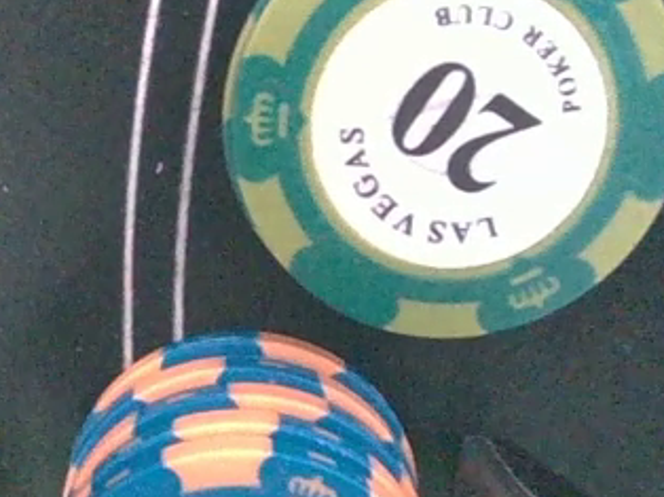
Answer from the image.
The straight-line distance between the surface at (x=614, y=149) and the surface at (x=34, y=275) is 2 inches.
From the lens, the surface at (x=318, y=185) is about 3 inches away.
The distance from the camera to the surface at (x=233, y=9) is 3 inches.
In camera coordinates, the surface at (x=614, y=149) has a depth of 3 inches.
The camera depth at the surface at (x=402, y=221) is 3 inches.
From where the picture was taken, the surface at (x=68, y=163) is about 3 inches away.
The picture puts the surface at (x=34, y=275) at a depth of 3 inches.
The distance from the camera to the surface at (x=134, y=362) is 4 inches.
